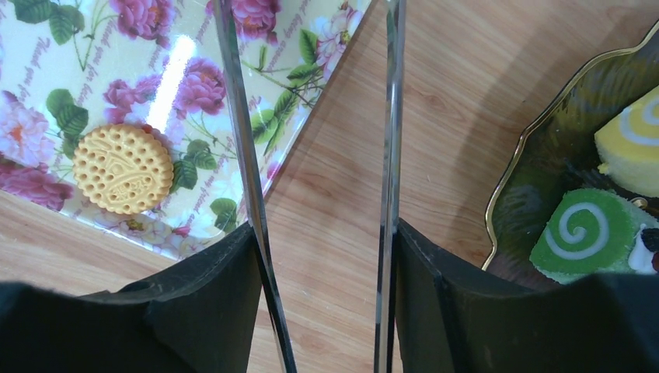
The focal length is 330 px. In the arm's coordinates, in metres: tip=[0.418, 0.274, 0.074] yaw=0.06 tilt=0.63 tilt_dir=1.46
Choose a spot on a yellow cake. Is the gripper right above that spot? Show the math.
Yellow cake: at (628, 137)
Going straight down, the gripper lands at: (306, 192)
Gap right in the picture ≈ 0.174 m
Gap up in the picture ≈ 0.034 m
Picture right, in the arm's axes = (cos(yaw), sin(yaw)) = (cos(0.06), sin(0.06)) = (0.998, 0.060)
Picture up, in the arm's axes = (-sin(yaw), cos(yaw)) = (-0.060, 0.998)
Move = gap right · picture right + gap up · picture up = 0.174 · (0.998, 0.060) + 0.034 · (-0.060, 0.998) = (0.172, 0.044) m
Goal = tip + move = (0.418, 0.274) + (0.172, 0.044) = (0.590, 0.318) m
Length of the move = √(0.172² + 0.044²) = 0.178 m
Lined up (within 0.02 m)? 0.178 ≥ 0.02, so no
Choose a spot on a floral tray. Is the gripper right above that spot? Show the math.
Floral tray: at (110, 61)
Going straight down, the gripper lands at: (306, 192)
Gap right in the picture ≈ -0.097 m
Gap up in the picture ≈ 0.074 m
Picture right, in the arm's axes = (cos(yaw), sin(yaw)) = (cos(0.06), sin(0.06)) = (0.998, 0.060)
Picture up, in the arm's axes = (-sin(yaw), cos(yaw)) = (-0.060, 0.998)
Move = gap right · picture right + gap up · picture up = -0.097 · (0.998, 0.060) + 0.074 · (-0.060, 0.998) = (-0.101, 0.068) m
Goal = tip + move = (0.418, 0.274) + (-0.101, 0.068) = (0.317, 0.342) m
Length of the move = √((-0.101)² + 0.068²) = 0.122 m
Lined up (within 0.02 m)? 0.122 ≥ 0.02, so no
